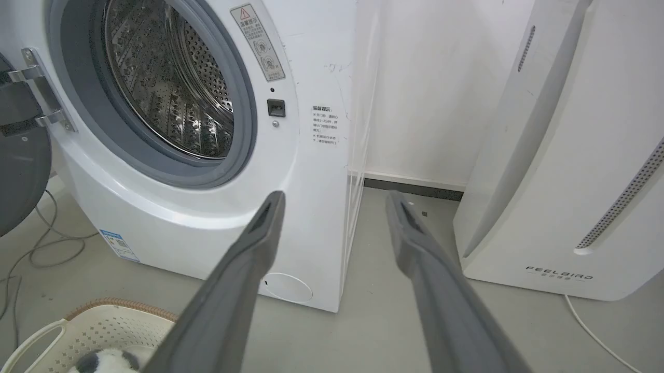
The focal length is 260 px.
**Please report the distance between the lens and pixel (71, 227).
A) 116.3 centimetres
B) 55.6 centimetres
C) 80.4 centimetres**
C

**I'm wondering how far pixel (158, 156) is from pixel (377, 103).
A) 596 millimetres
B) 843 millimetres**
A

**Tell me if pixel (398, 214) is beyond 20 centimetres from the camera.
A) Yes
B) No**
B

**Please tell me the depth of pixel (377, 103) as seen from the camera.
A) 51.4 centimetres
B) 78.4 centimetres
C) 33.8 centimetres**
B

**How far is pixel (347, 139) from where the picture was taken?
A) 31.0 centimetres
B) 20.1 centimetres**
A

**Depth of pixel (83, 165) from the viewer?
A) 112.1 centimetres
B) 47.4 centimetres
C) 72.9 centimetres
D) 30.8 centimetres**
B

